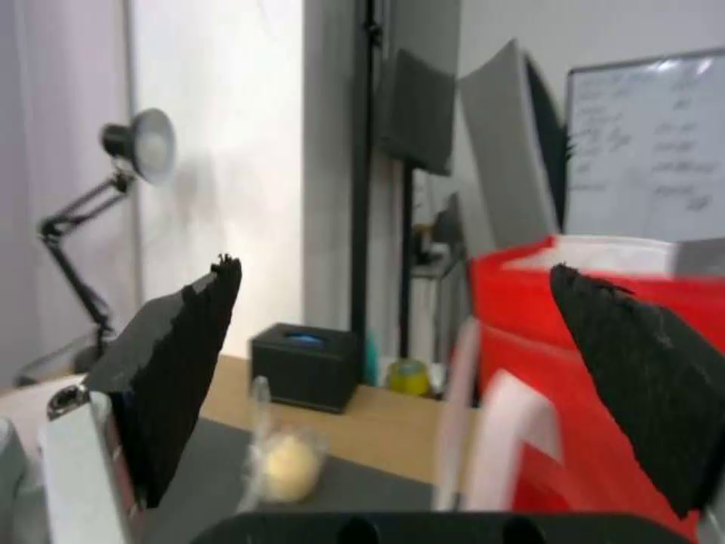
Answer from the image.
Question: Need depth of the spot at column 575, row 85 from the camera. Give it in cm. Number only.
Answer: 237.2

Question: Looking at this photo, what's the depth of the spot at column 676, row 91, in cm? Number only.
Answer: 219.8

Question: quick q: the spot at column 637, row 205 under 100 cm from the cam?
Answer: No.

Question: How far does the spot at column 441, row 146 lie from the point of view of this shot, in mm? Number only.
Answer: 1323

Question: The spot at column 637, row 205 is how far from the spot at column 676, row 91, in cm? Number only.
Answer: 52.8

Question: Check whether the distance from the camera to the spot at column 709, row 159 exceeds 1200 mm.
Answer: Yes.

